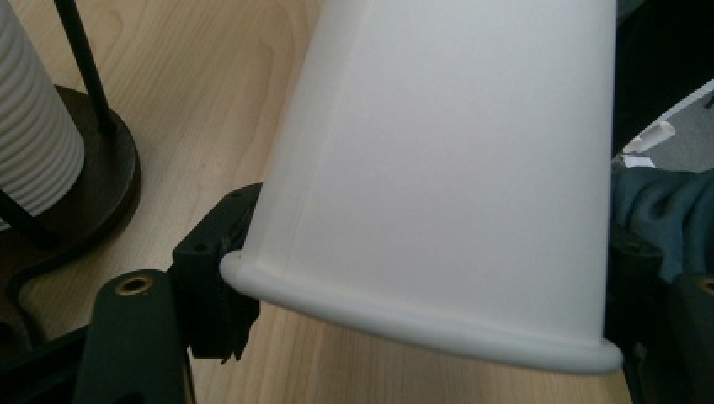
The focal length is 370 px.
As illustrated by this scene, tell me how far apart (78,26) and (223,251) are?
0.132 m

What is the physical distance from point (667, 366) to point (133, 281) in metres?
0.098

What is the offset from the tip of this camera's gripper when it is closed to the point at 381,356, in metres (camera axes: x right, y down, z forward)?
(0.002, 0.067, 0.064)

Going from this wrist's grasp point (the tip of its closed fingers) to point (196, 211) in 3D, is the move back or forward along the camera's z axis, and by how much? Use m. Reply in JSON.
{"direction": "forward", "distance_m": 0.076}

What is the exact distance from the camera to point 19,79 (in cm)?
12.6

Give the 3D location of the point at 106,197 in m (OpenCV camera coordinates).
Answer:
(-0.118, -0.002, 0.170)

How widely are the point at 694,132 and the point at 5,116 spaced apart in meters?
2.500

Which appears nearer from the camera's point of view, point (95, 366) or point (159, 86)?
point (95, 366)

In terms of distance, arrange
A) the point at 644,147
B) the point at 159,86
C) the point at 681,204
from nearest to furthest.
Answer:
the point at 159,86 < the point at 681,204 < the point at 644,147

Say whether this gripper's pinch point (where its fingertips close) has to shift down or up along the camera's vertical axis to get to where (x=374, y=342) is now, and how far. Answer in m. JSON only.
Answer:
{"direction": "down", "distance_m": 0.062}

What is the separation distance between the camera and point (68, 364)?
0.062 m

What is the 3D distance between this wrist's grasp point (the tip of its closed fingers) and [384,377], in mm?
96

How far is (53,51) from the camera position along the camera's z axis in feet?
0.712

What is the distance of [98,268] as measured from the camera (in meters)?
0.163

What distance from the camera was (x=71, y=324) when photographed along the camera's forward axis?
15.0 centimetres

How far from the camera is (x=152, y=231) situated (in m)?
0.179

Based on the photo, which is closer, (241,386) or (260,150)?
(241,386)

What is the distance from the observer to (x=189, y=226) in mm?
185

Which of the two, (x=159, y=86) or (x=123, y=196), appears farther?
(x=159, y=86)

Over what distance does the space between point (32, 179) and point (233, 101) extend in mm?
117

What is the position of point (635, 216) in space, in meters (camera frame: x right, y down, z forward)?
(0.197, 0.010, 0.256)

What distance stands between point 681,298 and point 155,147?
22.4cm

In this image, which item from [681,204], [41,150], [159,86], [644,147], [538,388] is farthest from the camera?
[644,147]

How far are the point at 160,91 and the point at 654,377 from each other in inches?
10.04

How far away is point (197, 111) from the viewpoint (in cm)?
22.3

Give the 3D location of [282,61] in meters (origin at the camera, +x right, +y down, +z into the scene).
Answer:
(-0.055, -0.103, 0.267)

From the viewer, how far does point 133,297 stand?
64 mm
